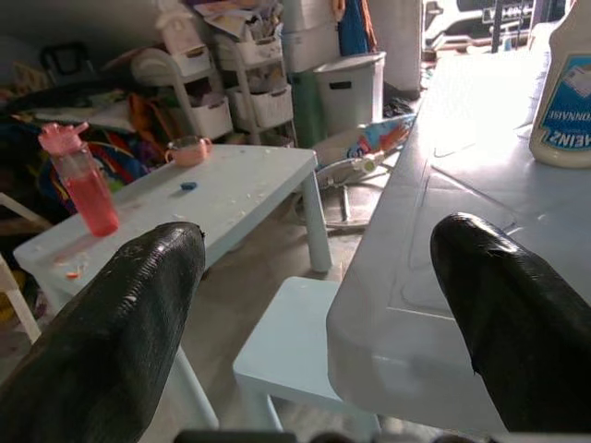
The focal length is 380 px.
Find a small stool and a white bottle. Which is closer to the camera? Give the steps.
Small stool: pixel (286, 368), depth ≈ 71.3 cm
White bottle: pixel (560, 133), depth ≈ 28.3 cm
Comparison: 28.3 < 71.3
Closer: white bottle
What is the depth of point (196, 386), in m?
0.818
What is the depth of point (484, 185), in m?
0.294
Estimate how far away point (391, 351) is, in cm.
17.1
